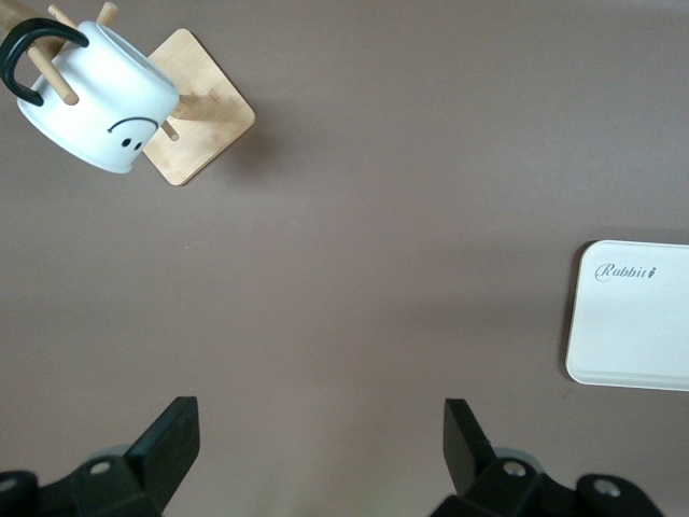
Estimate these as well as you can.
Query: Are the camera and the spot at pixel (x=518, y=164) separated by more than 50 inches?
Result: No.
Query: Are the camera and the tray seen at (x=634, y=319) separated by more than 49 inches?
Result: No.
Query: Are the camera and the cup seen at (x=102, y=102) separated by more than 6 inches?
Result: Yes.
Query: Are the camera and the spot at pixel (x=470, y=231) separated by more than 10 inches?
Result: Yes.
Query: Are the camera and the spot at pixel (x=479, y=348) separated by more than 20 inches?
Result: Yes.
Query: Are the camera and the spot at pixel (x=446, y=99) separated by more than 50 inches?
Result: No.
